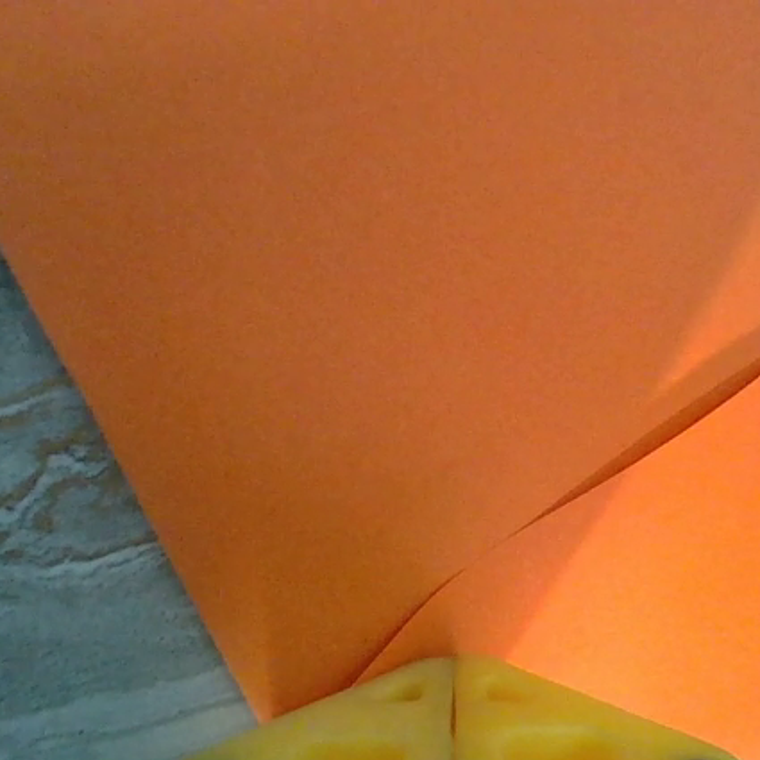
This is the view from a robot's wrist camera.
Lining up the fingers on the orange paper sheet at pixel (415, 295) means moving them zero centimetres left and five centimetres up.
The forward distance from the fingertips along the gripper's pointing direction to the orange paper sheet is one centimetre.
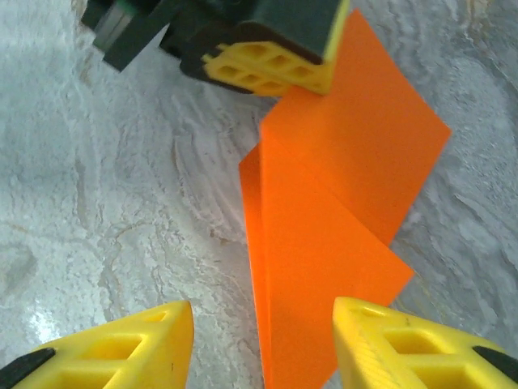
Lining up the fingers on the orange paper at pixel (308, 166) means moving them two centimetres right and two centimetres up.
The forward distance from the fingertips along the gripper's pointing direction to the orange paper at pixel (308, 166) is seven centimetres.
